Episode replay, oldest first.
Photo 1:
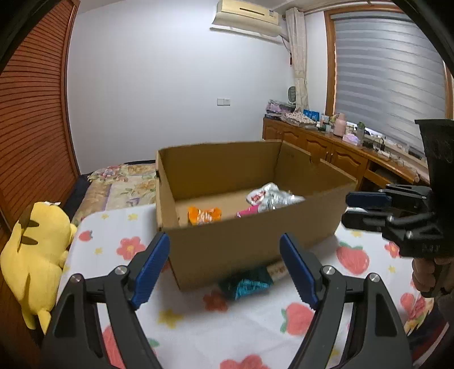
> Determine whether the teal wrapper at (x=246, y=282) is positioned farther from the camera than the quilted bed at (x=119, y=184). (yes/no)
no
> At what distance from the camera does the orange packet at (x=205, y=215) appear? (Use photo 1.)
around 32.4cm
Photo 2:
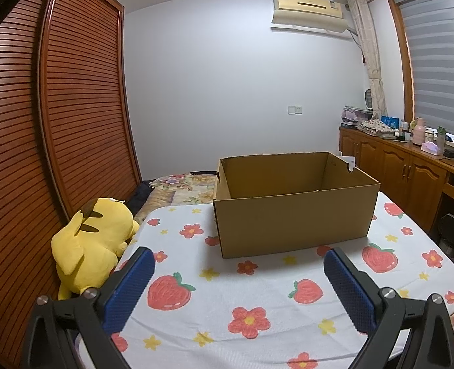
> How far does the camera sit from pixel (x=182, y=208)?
around 55.4cm
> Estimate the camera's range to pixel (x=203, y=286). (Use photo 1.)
around 20.7cm
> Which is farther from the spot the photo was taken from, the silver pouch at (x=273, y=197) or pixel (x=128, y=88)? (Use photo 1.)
pixel (x=128, y=88)
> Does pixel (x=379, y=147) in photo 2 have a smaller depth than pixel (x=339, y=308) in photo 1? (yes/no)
no
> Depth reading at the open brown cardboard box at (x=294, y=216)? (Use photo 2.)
around 31.4cm
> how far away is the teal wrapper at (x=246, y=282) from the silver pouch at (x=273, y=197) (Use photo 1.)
around 17.3cm
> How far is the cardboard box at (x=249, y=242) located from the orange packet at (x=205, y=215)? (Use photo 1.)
around 15.4cm
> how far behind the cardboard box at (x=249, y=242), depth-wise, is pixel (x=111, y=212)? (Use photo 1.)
around 14.8cm
